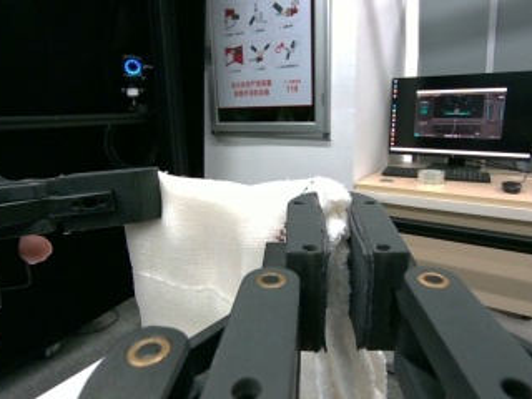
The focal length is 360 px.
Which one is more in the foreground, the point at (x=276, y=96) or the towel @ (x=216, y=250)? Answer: the towel @ (x=216, y=250)
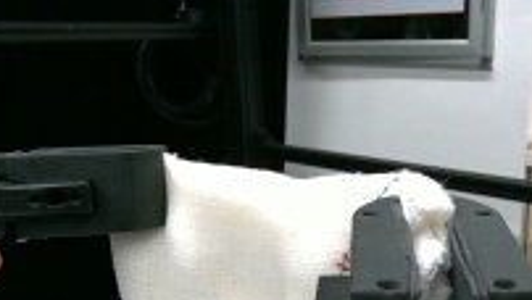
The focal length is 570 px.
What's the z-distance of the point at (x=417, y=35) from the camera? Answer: 4.9 ft
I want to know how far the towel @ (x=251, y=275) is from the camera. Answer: 0.5 ft
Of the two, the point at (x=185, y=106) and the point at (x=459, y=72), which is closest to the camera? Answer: the point at (x=459, y=72)
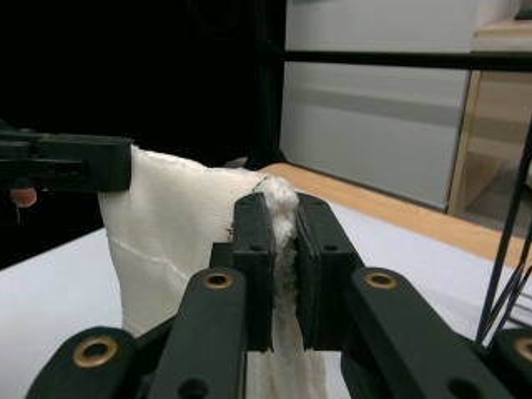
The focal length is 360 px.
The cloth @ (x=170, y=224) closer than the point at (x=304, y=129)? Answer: yes
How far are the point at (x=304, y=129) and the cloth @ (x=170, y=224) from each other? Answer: 5.8 ft
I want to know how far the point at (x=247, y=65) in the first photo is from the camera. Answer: 5.2 ft
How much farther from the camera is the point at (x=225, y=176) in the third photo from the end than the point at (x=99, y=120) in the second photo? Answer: 1.0 ft
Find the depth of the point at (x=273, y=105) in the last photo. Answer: 5.3 ft
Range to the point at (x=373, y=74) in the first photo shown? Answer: 4.8 ft
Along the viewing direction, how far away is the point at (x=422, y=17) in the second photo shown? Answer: 4.9 ft
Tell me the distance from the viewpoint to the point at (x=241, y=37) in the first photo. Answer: 5.1 ft
